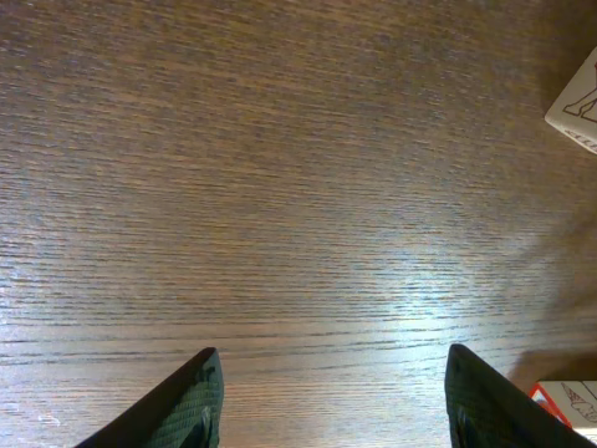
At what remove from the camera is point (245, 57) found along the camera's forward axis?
4.79 inches

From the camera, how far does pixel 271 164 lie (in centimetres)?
13.8

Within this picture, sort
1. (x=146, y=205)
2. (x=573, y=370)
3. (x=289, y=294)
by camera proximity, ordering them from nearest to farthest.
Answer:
(x=146, y=205), (x=289, y=294), (x=573, y=370)

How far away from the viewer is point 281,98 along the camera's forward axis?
12.8 cm

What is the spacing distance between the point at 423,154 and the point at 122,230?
10.8 centimetres

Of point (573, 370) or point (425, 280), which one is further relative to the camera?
point (573, 370)

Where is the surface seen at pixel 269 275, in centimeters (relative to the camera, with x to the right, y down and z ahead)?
(-1.1, 2.0, 16.0)

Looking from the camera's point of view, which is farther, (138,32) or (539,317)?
(539,317)

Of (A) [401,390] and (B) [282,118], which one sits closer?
(B) [282,118]

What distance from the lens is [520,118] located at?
139 mm

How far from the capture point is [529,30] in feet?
0.410

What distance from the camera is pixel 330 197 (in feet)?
0.479

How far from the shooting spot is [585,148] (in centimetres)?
14.8

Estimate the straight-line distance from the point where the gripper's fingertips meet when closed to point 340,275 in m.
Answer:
0.070

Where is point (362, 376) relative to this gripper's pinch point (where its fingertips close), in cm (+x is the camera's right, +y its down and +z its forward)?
(2.3, 4.0, 9.8)

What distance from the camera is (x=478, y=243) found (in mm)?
163

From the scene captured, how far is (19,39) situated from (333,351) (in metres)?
0.156

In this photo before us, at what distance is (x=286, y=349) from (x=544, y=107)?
0.464ft

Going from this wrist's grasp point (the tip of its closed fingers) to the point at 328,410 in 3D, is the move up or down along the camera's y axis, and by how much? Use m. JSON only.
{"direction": "down", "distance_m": 0.060}

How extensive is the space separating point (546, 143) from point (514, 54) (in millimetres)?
38

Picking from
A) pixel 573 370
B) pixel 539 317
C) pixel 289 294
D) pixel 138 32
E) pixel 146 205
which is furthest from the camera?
pixel 573 370

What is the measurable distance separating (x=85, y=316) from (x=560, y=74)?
0.638 ft

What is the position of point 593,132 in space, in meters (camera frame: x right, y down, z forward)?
(0.093, -0.029, 0.119)

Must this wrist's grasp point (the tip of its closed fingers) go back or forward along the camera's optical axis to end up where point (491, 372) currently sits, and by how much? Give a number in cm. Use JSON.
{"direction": "back", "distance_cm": 2.1}

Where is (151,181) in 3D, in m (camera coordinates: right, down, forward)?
(-0.048, -0.014, 0.137)

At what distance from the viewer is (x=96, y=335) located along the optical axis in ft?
0.537

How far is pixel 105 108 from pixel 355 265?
10.2 centimetres
